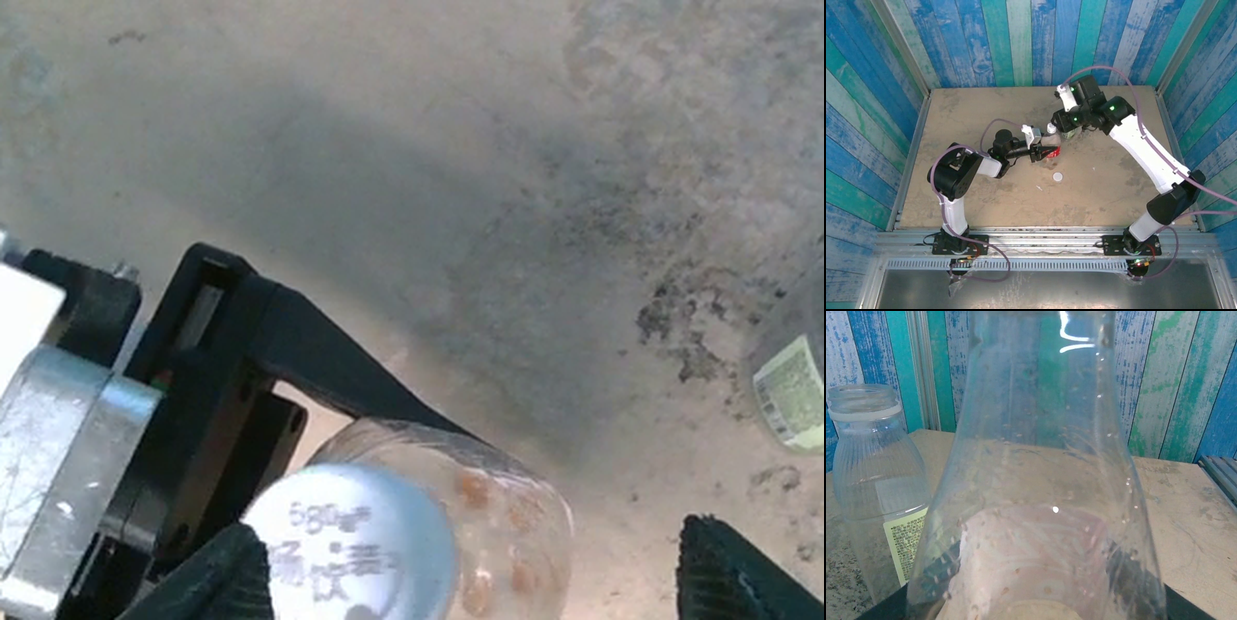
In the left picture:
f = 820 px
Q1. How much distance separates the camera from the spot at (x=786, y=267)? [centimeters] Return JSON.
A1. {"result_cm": 36.7}

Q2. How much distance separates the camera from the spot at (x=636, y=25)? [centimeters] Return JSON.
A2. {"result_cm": 41.0}

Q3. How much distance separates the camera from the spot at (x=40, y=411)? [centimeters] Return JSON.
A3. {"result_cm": 14.0}

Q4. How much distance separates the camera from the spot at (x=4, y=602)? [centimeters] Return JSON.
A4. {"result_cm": 13.8}

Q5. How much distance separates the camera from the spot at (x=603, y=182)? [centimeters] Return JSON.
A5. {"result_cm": 39.3}

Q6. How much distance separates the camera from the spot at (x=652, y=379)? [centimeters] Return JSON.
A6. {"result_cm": 36.7}

